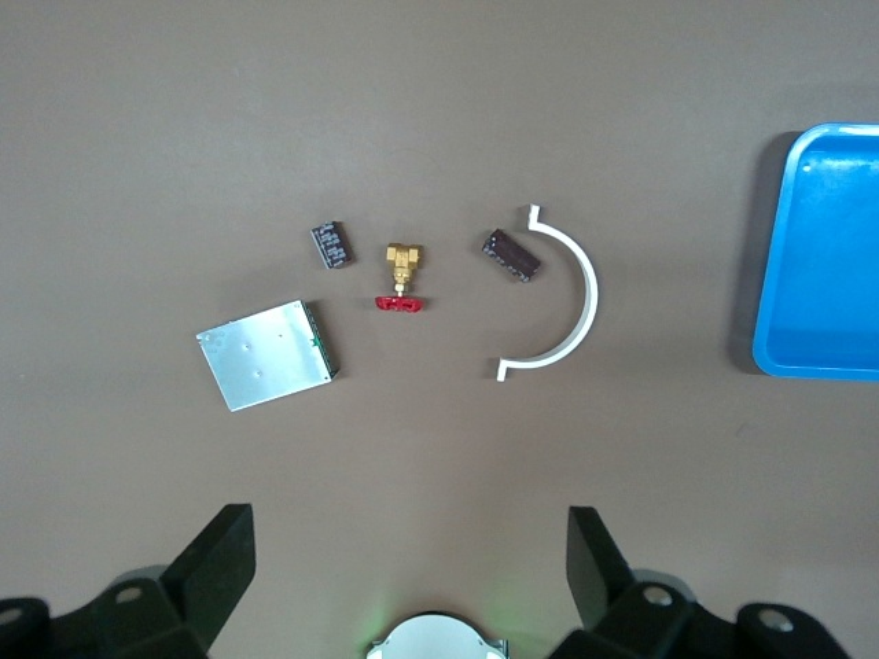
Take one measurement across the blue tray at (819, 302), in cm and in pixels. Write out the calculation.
Real size ≈ 26.1 cm
Edges: (815, 126), (815, 376)
Apparent size = 376 − 126 = 250 px
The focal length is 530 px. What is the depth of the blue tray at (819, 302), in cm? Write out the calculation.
Depth = focal length × real size / apparent size = 530 × 26.1 / 250 = 55.3 cm
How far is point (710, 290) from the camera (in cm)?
59.5
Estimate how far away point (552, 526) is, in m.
0.676
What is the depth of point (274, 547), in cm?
70.3
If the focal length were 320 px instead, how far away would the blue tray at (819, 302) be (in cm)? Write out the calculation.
Depth = focal length × real size / apparent size = 320 × 26.1 / 250 = 33.4 cm
